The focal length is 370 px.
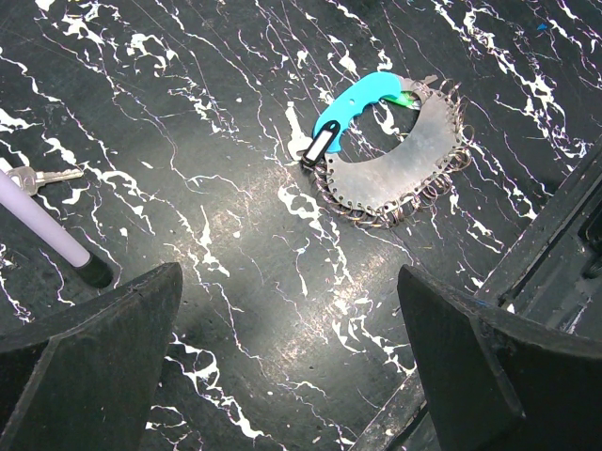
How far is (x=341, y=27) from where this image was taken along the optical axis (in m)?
0.382

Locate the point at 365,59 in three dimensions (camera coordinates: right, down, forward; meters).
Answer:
(0.074, -0.175, 0.380)

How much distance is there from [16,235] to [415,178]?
346 mm

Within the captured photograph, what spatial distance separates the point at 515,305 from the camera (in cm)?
37.0

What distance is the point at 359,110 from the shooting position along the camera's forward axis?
1.172 feet

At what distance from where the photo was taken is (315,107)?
357 millimetres

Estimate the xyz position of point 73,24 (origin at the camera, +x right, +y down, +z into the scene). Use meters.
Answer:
(-0.193, -0.179, 0.319)

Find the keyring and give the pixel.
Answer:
(395,164)

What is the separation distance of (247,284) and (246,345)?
0.163 ft

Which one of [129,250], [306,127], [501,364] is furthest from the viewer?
[306,127]

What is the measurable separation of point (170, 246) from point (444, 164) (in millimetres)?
276

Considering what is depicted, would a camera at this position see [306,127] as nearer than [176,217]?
No

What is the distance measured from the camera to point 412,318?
0.435 ft

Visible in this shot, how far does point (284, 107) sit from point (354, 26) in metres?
0.127

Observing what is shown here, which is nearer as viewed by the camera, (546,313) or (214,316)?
(214,316)

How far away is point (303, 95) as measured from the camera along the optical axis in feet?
1.169

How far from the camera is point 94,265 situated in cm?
26.6

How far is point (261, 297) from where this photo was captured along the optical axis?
31.1cm
